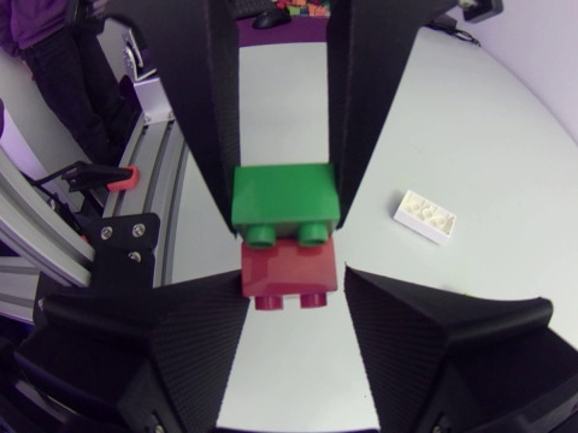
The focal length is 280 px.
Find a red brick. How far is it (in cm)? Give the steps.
Location: (288, 276)
Edges: (240, 276), (335, 270)
Apparent span = sqrt((335 - 240)^2 + (276 - 270)^2) = 95 px
Real span ≈ 3.1 cm
Distance from the camera = focal length * real span / apparent span = 280 * 3.1 / 95 = 9.1 cm
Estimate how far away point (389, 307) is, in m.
0.080
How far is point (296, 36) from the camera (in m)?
0.597
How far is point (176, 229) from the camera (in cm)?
27.6
